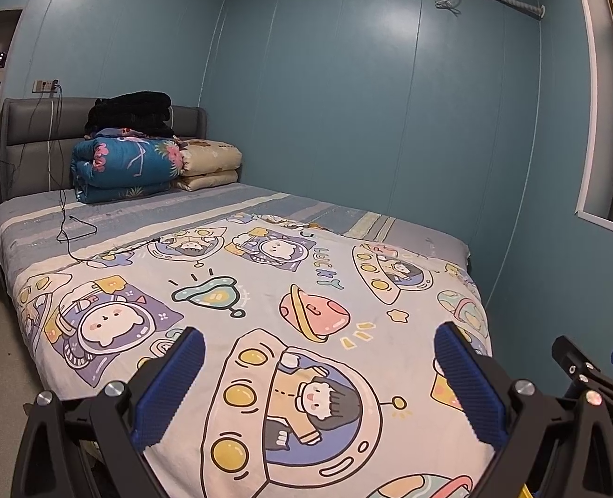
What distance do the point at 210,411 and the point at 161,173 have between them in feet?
4.889

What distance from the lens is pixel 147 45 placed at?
1.550 metres

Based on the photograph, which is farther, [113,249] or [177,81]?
[177,81]

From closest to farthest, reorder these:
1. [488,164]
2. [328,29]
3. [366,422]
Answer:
[366,422]
[488,164]
[328,29]

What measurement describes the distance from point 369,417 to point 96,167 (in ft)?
4.845

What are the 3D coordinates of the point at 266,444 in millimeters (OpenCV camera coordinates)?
(-50, 231, 281)

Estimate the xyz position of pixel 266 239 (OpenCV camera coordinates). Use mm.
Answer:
(-135, -31, 960)

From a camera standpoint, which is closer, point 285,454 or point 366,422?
point 285,454

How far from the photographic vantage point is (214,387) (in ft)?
1.182

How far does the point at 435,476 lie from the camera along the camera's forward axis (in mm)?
239

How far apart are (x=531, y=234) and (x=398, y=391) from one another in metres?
1.306

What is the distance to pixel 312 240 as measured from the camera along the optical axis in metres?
1.011

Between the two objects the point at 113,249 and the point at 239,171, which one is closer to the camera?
the point at 113,249

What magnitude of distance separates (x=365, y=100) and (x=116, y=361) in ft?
6.218

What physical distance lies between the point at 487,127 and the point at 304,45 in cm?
141.2

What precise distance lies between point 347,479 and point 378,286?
527 mm

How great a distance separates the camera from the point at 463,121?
4.747 feet

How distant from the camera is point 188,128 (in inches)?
85.87

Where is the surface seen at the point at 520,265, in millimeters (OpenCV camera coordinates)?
(1131, 89, 1211)

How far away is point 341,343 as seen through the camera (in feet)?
1.666

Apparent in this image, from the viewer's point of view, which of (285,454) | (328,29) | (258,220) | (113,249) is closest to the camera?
(285,454)

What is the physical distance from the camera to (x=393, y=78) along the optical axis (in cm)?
156.4

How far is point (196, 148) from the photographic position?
175.7 centimetres
